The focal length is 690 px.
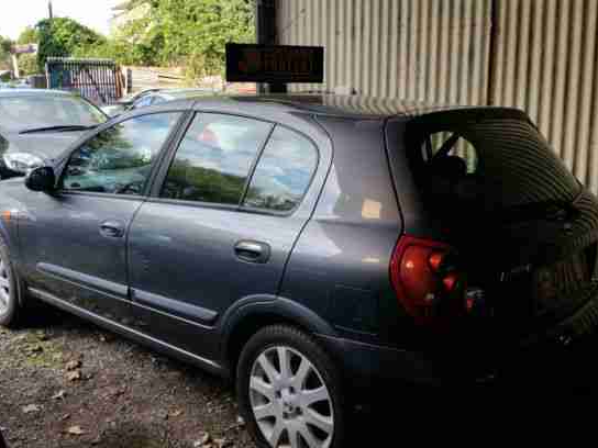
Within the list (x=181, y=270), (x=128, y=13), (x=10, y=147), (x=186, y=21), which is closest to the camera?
(x=181, y=270)

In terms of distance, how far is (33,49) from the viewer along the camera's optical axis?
56120mm

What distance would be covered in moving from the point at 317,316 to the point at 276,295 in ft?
0.82

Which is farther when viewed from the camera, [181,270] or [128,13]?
[128,13]

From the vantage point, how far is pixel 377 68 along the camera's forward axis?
659 centimetres

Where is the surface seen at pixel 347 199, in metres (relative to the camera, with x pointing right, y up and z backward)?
(0.21, 0.11, -2.97)

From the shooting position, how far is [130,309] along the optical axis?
4.04 metres

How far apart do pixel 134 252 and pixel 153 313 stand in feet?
1.19

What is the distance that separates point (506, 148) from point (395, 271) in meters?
0.97

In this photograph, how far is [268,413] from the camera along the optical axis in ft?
10.9

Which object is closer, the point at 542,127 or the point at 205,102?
the point at 205,102

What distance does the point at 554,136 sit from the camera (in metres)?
5.23

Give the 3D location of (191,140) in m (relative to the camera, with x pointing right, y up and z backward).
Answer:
(-0.59, 0.47, -3.83)

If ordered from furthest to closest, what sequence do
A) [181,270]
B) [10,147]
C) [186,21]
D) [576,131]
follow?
1. [186,21]
2. [10,147]
3. [576,131]
4. [181,270]

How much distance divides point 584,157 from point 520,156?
6.85 ft

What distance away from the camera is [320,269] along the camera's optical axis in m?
2.95

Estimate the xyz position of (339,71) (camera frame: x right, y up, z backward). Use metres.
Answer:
(0.41, 1.55, -7.00)

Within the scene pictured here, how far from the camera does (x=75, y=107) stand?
1020 centimetres

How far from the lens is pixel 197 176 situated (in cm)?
371

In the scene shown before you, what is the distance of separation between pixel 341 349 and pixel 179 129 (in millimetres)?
1705

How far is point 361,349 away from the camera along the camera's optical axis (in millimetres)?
2825

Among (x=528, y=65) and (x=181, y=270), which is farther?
(x=528, y=65)

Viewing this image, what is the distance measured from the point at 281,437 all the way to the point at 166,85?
2532cm
